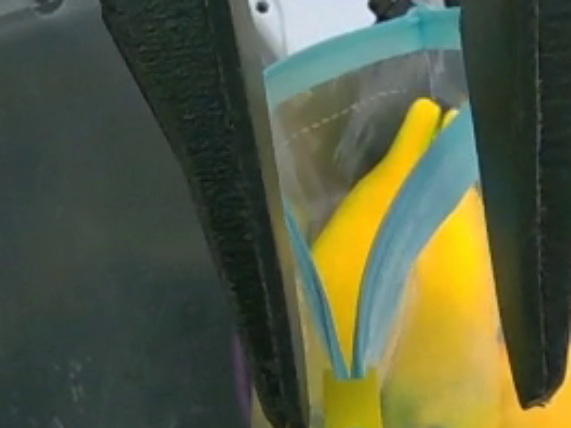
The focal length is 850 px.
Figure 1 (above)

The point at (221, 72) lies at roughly 96 millimeters from the camera.
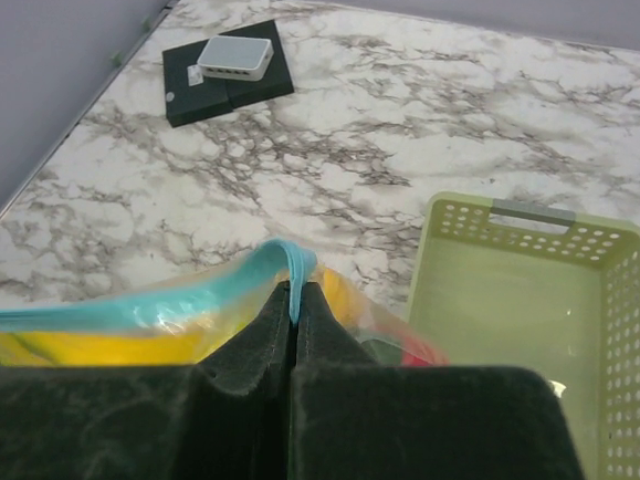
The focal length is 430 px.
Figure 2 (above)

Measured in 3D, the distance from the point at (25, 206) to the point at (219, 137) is 308 millimeters.
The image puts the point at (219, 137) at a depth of 654 millimeters.
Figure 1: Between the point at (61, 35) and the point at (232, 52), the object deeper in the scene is the point at (61, 35).
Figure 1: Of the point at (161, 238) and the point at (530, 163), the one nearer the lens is the point at (530, 163).
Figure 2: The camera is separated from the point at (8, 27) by 624 millimeters.
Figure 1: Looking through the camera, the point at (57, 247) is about 624 millimeters away.
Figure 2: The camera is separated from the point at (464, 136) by 597 millimeters.
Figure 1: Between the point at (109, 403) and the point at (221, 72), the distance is 491 millimeters.
